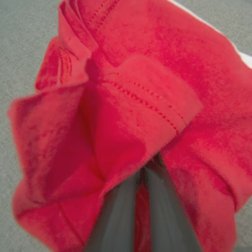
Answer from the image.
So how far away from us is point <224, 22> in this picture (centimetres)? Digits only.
17.5

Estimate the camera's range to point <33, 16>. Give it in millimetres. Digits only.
213

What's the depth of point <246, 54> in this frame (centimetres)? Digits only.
15.1

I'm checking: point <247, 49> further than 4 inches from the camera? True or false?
true

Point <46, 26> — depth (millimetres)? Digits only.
202

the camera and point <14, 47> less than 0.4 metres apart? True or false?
true

